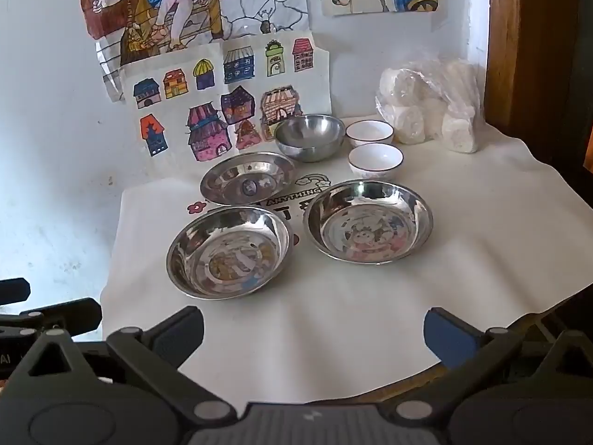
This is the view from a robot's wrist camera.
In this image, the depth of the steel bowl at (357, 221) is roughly 470 millimeters.
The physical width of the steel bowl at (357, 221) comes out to 166 millimeters.
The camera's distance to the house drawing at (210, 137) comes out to 619 millimeters.
